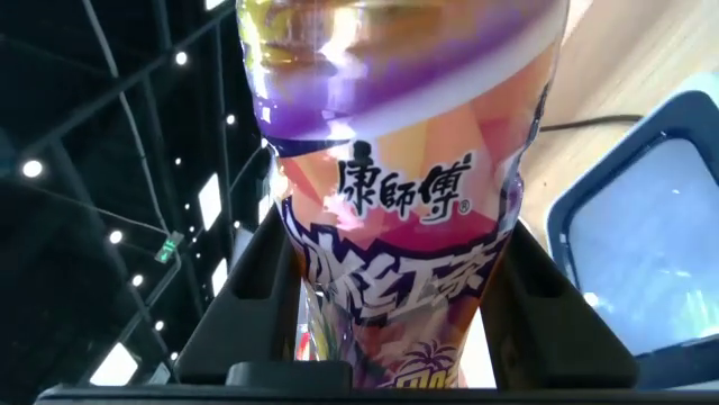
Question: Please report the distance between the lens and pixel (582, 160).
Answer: approximately 30.5 cm

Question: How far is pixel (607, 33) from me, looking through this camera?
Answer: approximately 32.8 cm

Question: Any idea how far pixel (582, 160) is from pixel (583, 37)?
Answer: approximately 15.3 cm

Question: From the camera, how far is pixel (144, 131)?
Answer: approximately 321.9 cm

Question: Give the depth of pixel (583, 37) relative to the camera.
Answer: approximately 37.2 cm

